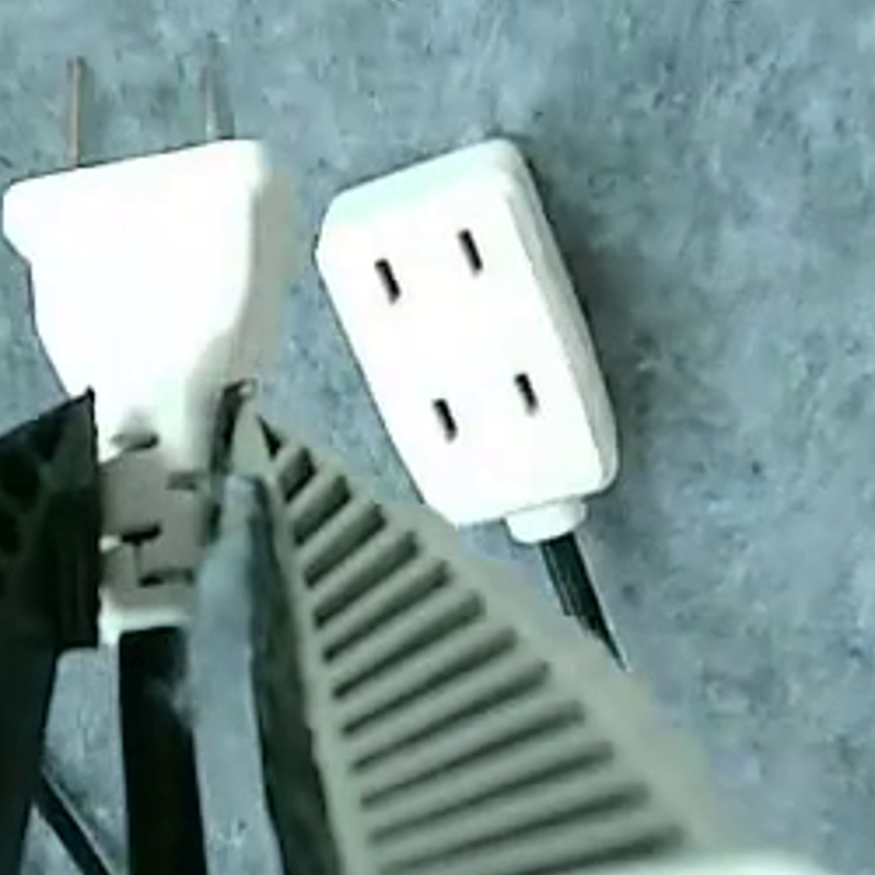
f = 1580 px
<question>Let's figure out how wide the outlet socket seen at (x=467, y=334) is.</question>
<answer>Best guess: 1.2 in.</answer>
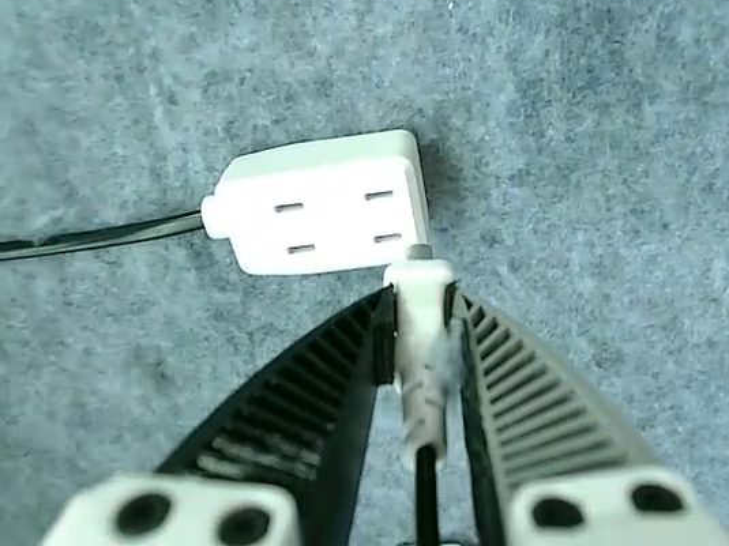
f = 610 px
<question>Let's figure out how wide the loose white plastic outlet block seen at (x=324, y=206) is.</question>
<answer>Best guess: 1.3 in.</answer>
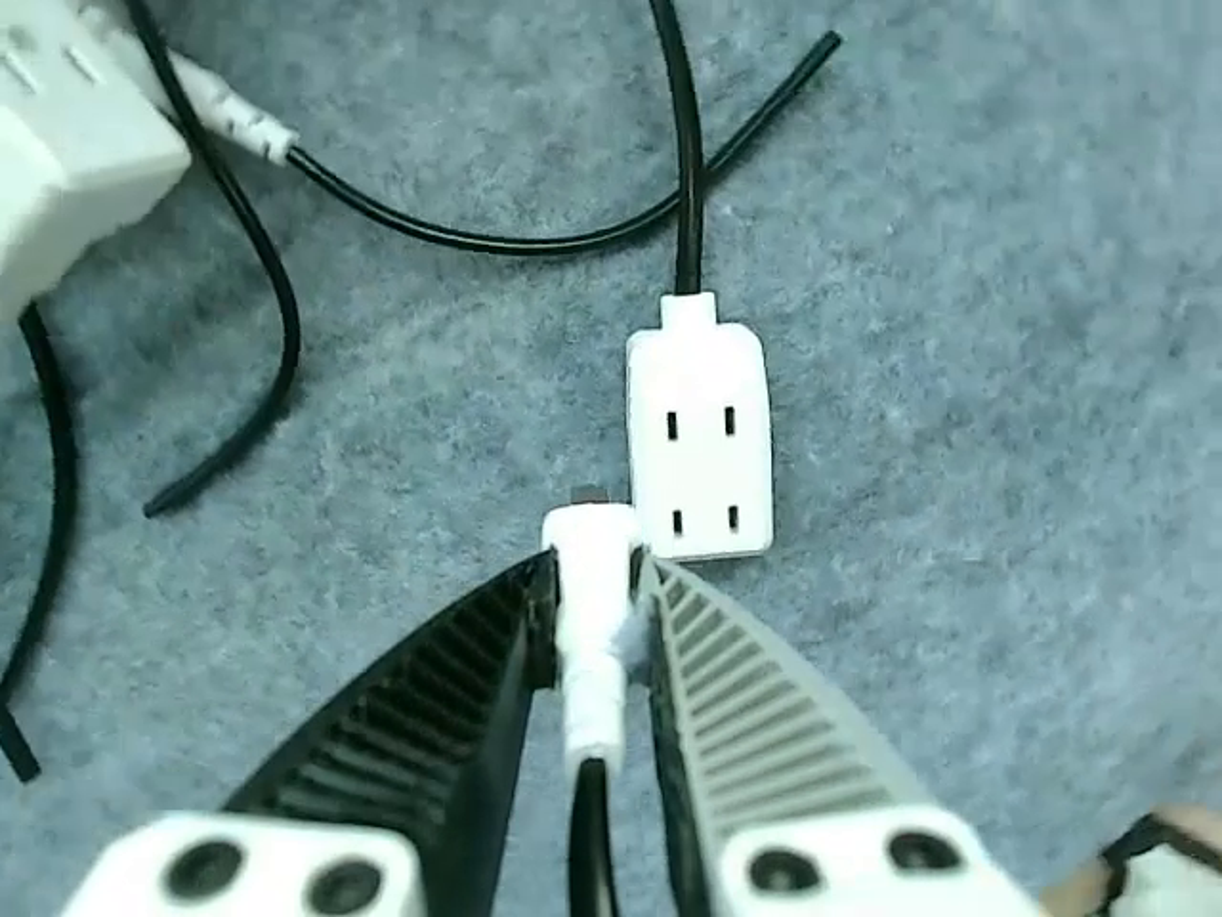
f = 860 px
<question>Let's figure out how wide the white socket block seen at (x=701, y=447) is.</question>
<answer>Best guess: 1.2 in.</answer>
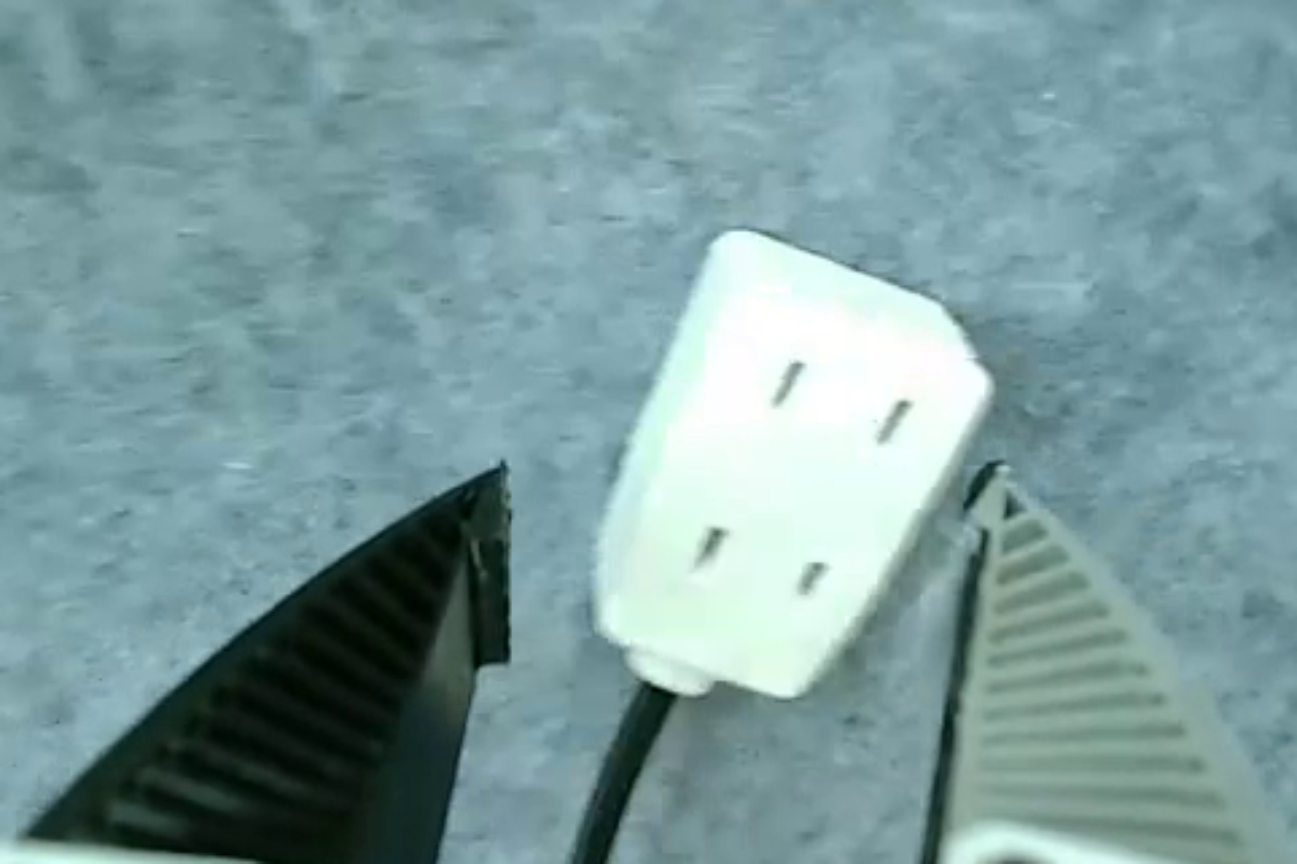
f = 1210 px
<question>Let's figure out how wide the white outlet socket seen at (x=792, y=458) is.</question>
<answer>Best guess: 1.3 in.</answer>
